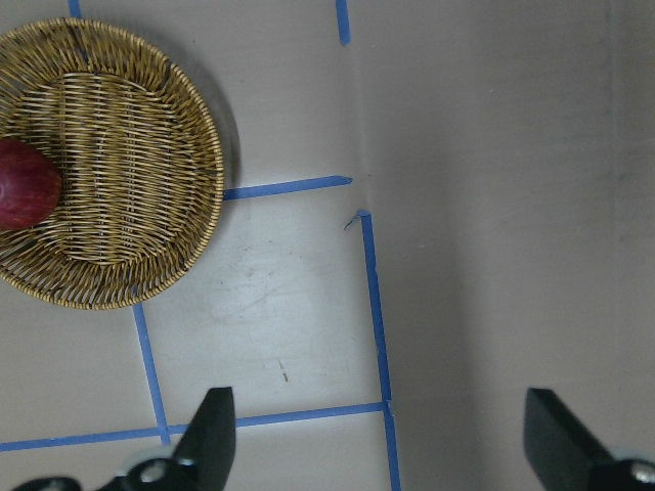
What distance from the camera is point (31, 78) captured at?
427 millimetres

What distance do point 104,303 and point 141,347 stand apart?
0.240ft

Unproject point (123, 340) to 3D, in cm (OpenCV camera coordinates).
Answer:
(-21.8, 9.7, 48.8)

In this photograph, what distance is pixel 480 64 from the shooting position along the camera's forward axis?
0.431 meters

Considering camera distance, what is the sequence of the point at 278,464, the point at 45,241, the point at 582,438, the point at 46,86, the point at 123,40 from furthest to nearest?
1. the point at 278,464
2. the point at 45,241
3. the point at 46,86
4. the point at 123,40
5. the point at 582,438

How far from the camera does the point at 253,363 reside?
0.490 meters

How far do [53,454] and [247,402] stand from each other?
0.731 ft

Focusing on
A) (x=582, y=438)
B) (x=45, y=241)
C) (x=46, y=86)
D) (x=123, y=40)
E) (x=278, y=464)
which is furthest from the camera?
(x=278, y=464)

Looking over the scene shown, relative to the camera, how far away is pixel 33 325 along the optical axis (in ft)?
1.595

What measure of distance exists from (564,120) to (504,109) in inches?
2.23

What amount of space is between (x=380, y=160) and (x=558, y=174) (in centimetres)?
16.8

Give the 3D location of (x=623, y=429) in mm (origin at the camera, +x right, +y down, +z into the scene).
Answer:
(301, 193, 498)

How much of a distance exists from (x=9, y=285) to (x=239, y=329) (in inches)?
9.25

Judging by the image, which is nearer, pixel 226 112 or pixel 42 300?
pixel 226 112

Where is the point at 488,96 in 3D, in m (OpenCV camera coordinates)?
(0.139, -0.136, 0.436)

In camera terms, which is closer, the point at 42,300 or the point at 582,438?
the point at 582,438

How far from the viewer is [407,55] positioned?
1.411 ft

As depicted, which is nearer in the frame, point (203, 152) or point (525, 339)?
point (203, 152)

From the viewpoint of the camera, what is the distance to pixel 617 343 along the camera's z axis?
1.573ft

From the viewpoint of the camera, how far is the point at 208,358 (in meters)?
0.490

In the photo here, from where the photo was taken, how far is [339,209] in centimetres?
45.8

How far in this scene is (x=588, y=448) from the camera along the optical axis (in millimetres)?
106

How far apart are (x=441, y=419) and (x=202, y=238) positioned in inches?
12.02
